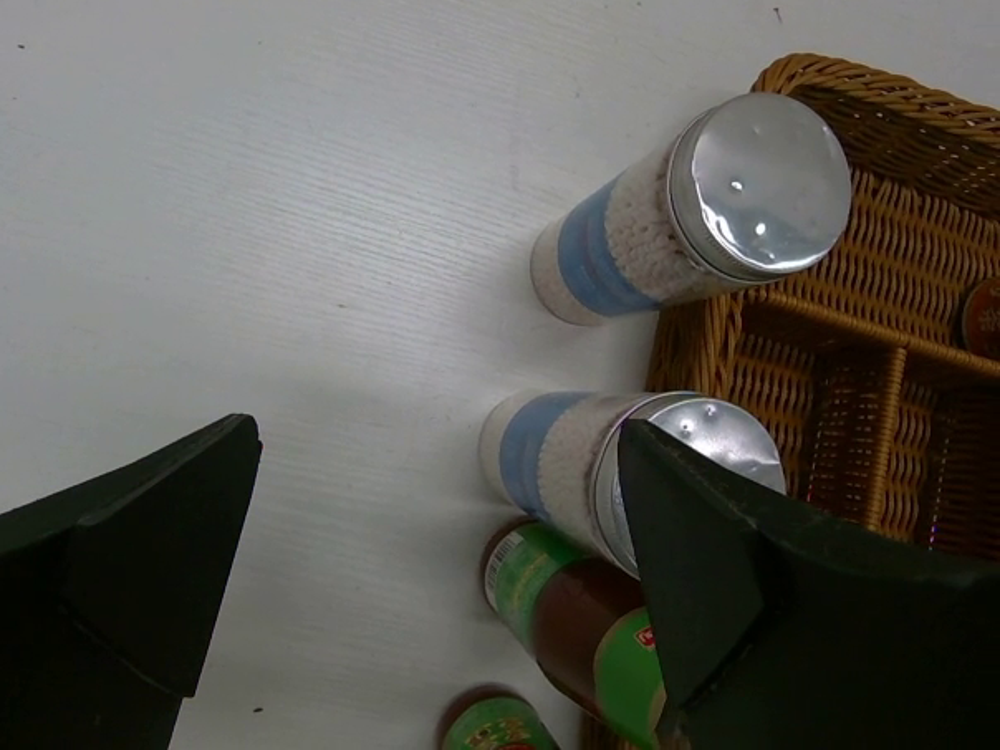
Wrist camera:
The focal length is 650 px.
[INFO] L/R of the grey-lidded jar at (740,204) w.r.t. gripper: right
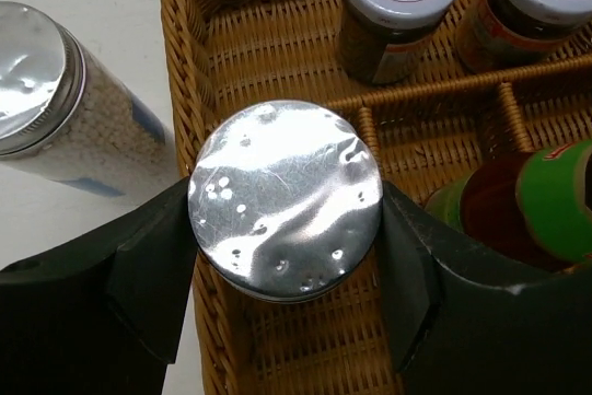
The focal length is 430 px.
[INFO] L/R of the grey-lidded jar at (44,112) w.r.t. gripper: left
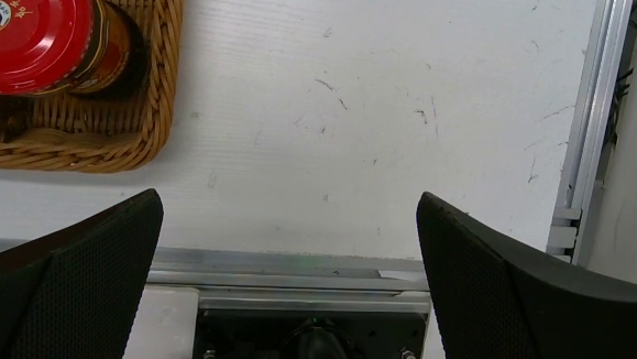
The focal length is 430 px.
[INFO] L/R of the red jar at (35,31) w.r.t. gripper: left
